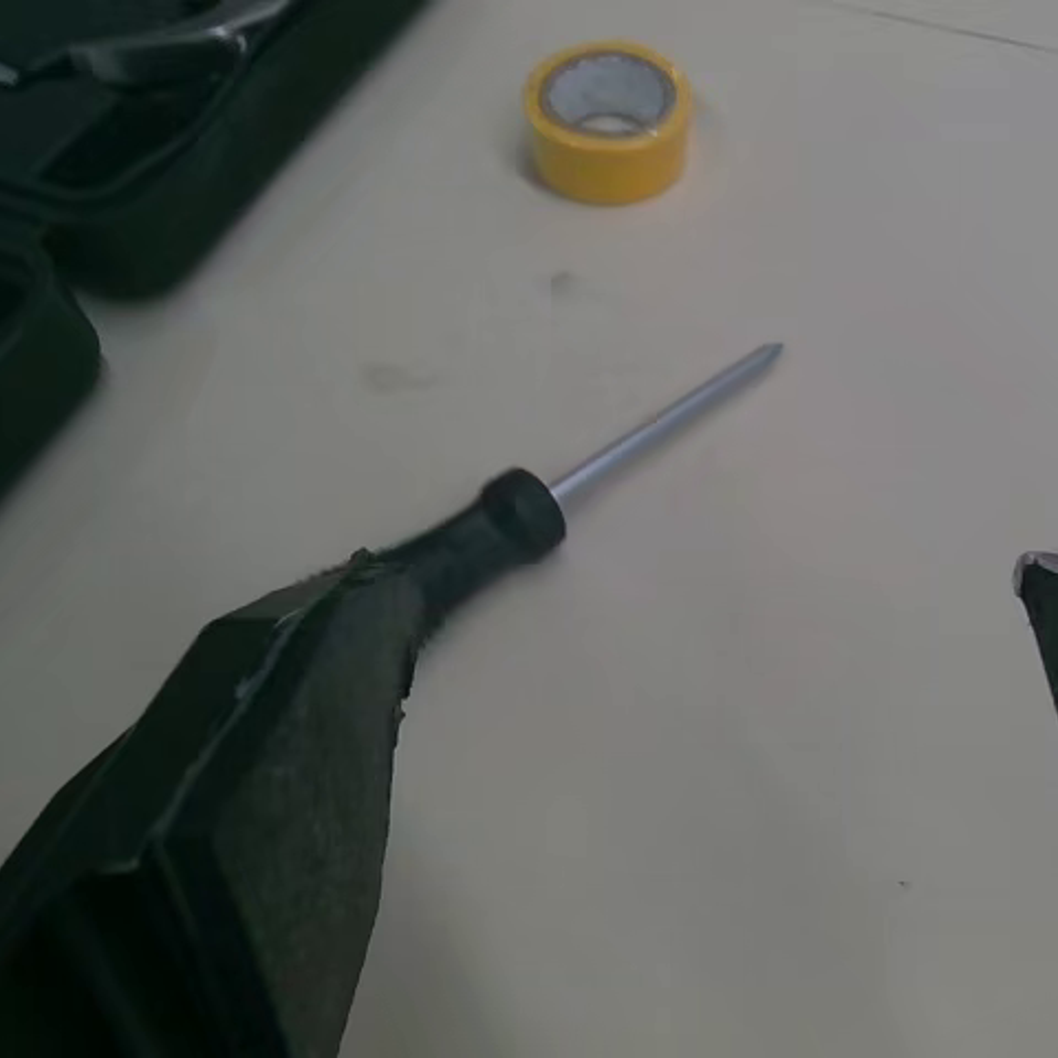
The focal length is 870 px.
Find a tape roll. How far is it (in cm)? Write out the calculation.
Location: (605, 104)
Edges: (532, 123), (688, 123)
Apparent span = 688 − 532 = 156 px
Real span ≈ 4.6 cm
Distance from the camera = focal length × real span ÷ apparent span = 870 × 4.6 ÷ 156 = 25.7 cm
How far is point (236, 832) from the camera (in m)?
0.057
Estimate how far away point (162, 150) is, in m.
0.221
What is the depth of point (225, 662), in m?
0.065
